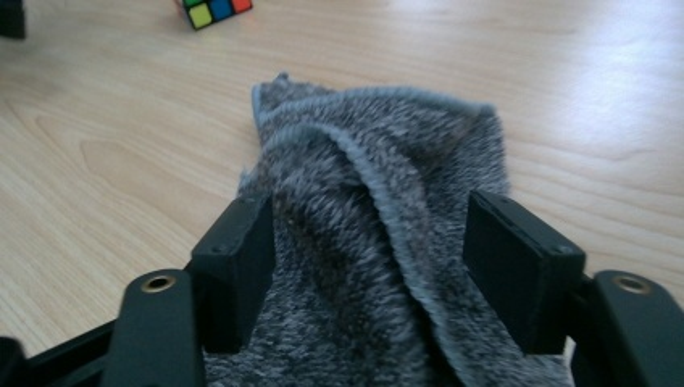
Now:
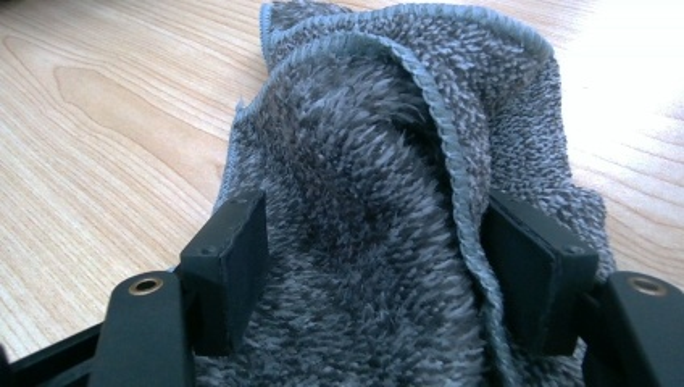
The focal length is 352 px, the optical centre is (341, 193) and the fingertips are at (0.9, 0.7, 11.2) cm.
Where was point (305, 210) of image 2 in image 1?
[298, 259]
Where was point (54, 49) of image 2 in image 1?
[79, 125]
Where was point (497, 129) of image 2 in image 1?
[453, 179]
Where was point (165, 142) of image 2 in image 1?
[177, 204]
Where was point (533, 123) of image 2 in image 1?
[482, 173]
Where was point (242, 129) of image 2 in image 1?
[247, 192]
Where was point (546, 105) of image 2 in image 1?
[491, 157]
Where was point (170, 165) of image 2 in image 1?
[182, 224]
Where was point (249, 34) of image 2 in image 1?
[245, 103]
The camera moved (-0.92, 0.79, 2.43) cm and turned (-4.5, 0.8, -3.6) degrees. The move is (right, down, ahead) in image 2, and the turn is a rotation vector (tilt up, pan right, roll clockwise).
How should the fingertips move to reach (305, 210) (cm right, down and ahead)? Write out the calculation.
Match in image 1: (298, 259)
Lens distortion: small
Corrected for the turn = (298, 259) rotated by (4.5, -0.8, 3.6) degrees = (290, 228)
Shift in y = 228 - 210 = 18 px
Pixels from centre = 228 - 193 = 35 px
Depth = (focal length · move down - pixels from centre · move ahead) / shift = (352 · 0.79 - 35 · 2.43) / 18 = (278.08 - 85.05) / 18 = 193.03 / 18 = 10.7 cm
Right of the camera = (x - centre x) · depth / focal length = (305 - 341) · 10.7 / 352 = -1.1 cm
Down from the camera = (y - centre y) · depth / focal length = (210 - 193) · 10.7 / 352 = 0.5 cm
Offset = (right, down, depth) - fingertips = (-1.1, 0.5, 10.7) - (0.9, 0.7, 11.2) = (-2.0, -0.2, -0.5) cm
Between the fingers? yes
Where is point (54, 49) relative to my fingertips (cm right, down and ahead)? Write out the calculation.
Match in image 1: (79, 125)
Lens distortion: small
Corrected for the turn = (79, 125) rotated by (4.5, -0.8, 3.6) degrees = (72, 78)
Shift in y = 78 - 49 = 29 px
Pixels from centre = 78 - 193 = -115 px
Depth = (focal length · move down - pixels from centre · move ahead) / shift = (352 · 0.79 - (-115) · 2.43) / 29 = (278.08 - (-279.45)) / 29 = 557.53 / 29 = 19.2 cm
Right of the camera ≈ -15.8 cm
Down from the camera ≈ -7.9 cm
Offset = (right, down, depth) - fingertips = (-15.8, -7.9, 19.2) - (0.9, 0.7, 11.2) = (-16.7, -8.6, 8.0) cm
Between the fingers? no
